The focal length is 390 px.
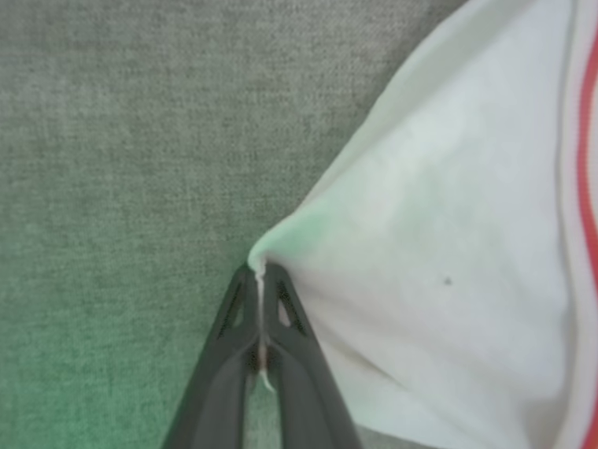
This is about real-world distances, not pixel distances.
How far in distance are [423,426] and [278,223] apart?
6.7 centimetres

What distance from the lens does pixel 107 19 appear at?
0.076 m

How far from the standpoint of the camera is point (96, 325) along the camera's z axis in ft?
0.271

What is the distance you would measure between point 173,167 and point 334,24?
48mm

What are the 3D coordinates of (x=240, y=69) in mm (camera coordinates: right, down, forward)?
(-13, -34, 82)

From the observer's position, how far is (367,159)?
0.300 ft

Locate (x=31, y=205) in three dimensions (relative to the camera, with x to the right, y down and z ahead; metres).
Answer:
(-0.056, -0.004, 0.077)

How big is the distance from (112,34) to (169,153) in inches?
1.08

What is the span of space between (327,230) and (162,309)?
0.136ft

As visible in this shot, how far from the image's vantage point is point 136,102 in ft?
0.257

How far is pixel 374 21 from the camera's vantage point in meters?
0.087

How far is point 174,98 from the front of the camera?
8.0 cm

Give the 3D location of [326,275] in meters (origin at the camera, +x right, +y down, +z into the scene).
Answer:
(0.006, 0.012, 0.092)

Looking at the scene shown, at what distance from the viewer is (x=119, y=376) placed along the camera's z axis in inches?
3.35

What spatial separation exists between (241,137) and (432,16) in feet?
0.174

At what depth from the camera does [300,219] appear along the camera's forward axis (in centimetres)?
8.8

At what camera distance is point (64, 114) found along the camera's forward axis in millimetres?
76
